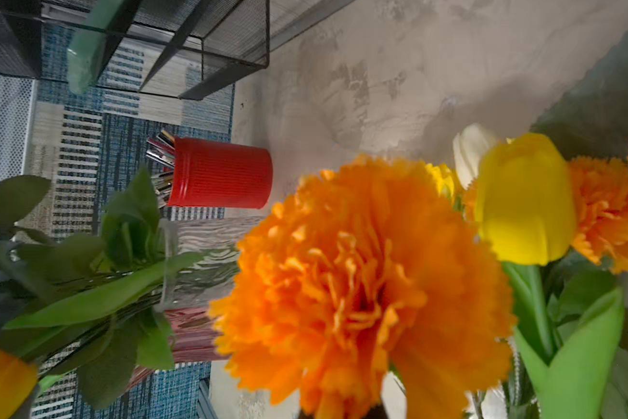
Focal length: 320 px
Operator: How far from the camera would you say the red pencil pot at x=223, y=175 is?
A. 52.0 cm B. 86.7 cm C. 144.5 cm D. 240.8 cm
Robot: A
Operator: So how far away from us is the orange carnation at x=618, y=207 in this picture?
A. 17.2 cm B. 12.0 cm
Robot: B
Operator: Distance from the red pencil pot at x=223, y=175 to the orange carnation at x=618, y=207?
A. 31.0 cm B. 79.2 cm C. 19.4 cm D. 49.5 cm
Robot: D
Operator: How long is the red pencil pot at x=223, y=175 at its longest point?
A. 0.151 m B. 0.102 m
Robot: A
